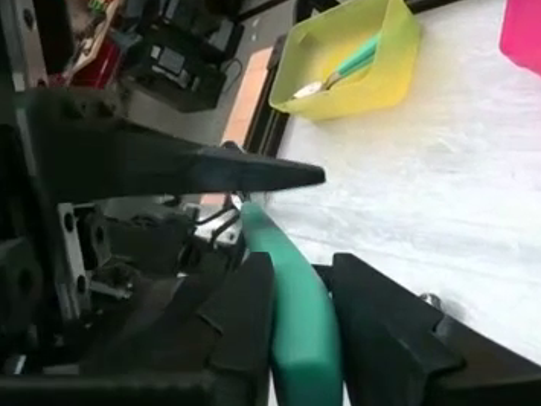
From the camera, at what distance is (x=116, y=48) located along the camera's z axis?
3.18m

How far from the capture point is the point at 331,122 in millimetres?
651

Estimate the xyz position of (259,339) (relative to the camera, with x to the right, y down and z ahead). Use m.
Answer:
(-0.002, 0.019, 0.068)

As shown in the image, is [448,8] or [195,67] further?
[195,67]

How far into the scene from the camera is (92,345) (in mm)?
148

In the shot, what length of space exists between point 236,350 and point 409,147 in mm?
500

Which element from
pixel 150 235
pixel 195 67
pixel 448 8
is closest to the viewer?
pixel 448 8

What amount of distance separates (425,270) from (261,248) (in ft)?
1.25

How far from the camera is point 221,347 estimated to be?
0.07 metres

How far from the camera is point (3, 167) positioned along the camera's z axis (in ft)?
0.44

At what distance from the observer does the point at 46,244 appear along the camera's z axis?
0.14m

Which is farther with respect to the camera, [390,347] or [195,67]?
[195,67]

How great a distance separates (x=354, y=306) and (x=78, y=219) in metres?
0.10

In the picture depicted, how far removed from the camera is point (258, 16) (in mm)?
3008

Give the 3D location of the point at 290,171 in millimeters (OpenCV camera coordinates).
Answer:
(5, -9, 140)

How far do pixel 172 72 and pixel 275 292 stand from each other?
116.51 inches

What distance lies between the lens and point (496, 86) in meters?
0.47

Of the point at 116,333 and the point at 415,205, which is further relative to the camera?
the point at 415,205

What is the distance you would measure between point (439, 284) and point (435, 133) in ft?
0.52

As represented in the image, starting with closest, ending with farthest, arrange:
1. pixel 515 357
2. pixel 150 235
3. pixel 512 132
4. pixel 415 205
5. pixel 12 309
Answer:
pixel 515 357, pixel 12 309, pixel 512 132, pixel 415 205, pixel 150 235

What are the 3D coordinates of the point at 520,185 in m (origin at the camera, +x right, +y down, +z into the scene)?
(0.210, -0.015, 0.422)

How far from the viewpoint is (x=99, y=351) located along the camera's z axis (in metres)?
0.14

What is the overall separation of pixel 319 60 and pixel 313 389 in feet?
2.16
